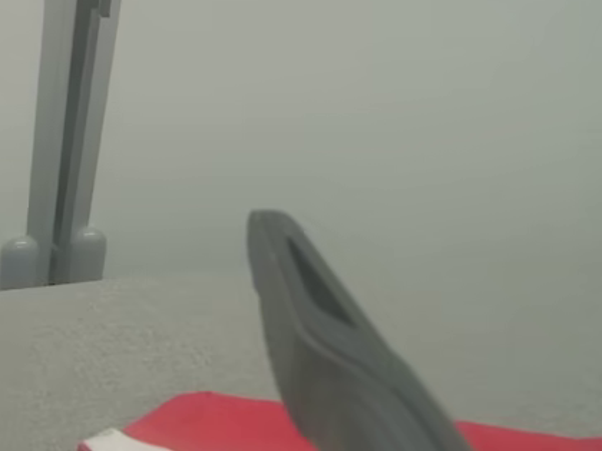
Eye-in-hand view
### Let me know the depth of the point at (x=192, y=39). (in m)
0.672 m

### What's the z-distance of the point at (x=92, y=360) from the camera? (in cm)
35.6 cm

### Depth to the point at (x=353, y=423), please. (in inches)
3.0 in

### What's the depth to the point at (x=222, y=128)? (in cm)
74.5 cm

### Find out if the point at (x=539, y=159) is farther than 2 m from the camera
no

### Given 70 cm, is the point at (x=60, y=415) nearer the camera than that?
yes

